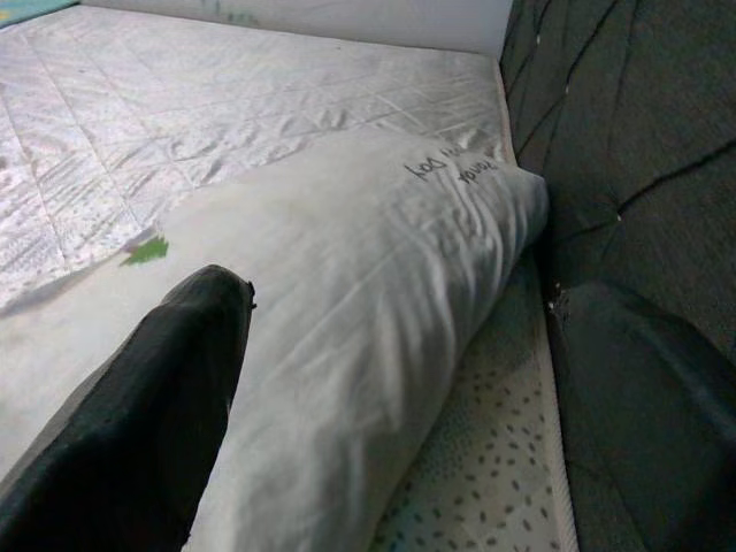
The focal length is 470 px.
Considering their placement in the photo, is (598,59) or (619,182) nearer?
(619,182)

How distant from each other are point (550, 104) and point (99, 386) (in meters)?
0.718

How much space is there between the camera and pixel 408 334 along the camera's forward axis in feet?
1.161

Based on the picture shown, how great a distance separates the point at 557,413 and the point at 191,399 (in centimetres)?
45.6

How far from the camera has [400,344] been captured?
0.345 metres

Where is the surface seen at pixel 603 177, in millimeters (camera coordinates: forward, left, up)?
(453, -224, 91)

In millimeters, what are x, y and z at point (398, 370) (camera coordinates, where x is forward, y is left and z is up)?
(334, -20, -70)

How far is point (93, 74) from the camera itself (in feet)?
3.261

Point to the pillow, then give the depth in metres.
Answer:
(346, 265), 0.369 metres

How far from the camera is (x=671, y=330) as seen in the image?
0.074 m

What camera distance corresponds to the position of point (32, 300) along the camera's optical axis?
15.46 inches

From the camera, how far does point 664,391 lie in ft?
0.228

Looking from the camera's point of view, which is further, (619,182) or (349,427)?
(619,182)

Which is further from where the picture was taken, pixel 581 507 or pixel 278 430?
pixel 581 507

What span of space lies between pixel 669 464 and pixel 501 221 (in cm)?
43.5

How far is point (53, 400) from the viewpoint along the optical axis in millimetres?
301

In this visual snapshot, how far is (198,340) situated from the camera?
0.237ft

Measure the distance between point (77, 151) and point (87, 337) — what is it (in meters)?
0.579
